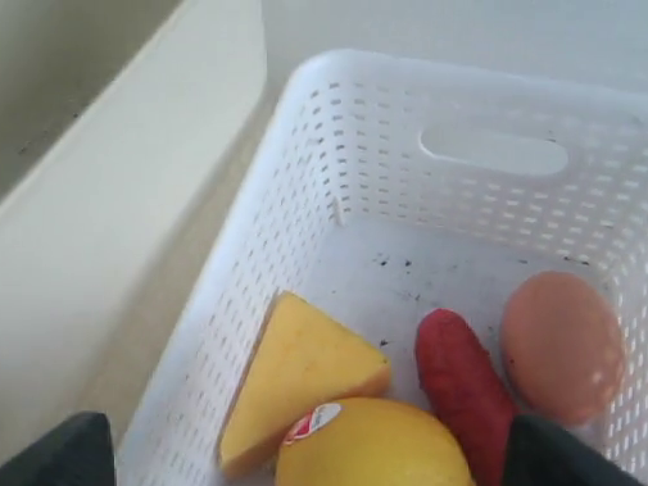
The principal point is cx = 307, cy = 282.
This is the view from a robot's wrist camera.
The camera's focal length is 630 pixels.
<question>Express the egg's location in a fingertip-centered frame whose axes match the camera (x right, y up, z forward). Units: centimeters.</question>
<answer>(8.7, 1.5, 10.2)</answer>
<question>State the position of the yellow triangular cheese wedge relative to the fingertips of the gripper as x, y, z values in centimeters, with the camera axes being x right, y up, z forward.</question>
<answer>(0.0, 0.5, 10.7)</answer>
